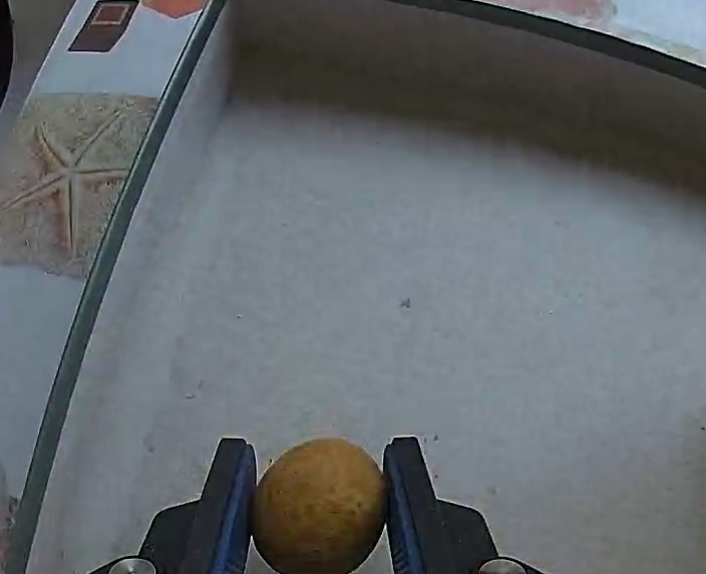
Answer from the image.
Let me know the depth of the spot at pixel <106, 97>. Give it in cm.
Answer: 18.6 centimetres.
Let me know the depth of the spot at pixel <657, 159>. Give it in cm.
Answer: 17.4 centimetres.
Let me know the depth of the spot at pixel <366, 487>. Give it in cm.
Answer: 10.8 centimetres.
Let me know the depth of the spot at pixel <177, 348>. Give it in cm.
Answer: 15.7 centimetres.
